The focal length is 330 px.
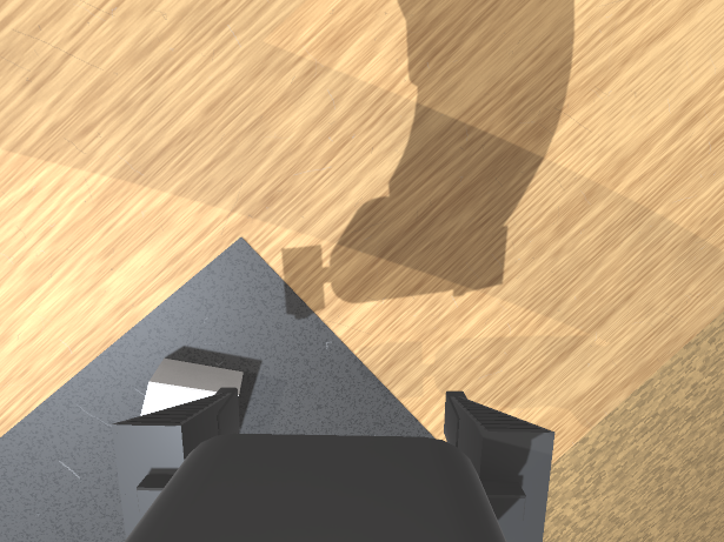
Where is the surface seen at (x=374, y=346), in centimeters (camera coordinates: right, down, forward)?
(0.9, 5.4, 23.9)

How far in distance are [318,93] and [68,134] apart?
12.8cm

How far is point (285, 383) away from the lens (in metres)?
0.230

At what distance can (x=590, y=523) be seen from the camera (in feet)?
5.975

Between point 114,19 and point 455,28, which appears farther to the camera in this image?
point 455,28

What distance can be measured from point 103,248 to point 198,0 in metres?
0.138

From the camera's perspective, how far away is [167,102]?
0.564ft

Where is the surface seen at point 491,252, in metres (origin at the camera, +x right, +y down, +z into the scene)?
(0.093, -0.014, 0.240)

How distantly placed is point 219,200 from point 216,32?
84 mm

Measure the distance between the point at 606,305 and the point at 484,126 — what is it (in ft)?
0.613

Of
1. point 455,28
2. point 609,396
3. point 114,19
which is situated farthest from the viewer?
point 609,396

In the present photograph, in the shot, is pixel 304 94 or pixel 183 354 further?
pixel 183 354

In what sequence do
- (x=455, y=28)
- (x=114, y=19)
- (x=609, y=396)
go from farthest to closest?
(x=609, y=396)
(x=455, y=28)
(x=114, y=19)

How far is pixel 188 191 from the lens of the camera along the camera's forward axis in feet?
0.607

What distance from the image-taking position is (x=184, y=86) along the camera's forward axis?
0.563 feet

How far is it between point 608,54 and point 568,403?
27.5 cm

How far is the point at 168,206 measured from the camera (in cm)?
18.5

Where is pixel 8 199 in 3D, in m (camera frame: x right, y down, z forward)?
(-0.179, -0.036, 0.167)

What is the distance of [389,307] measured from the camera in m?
0.233

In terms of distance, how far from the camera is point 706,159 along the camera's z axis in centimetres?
26.3

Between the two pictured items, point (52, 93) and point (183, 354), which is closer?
point (52, 93)

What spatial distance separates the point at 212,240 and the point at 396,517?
172 millimetres

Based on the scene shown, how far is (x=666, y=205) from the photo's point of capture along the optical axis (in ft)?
0.872
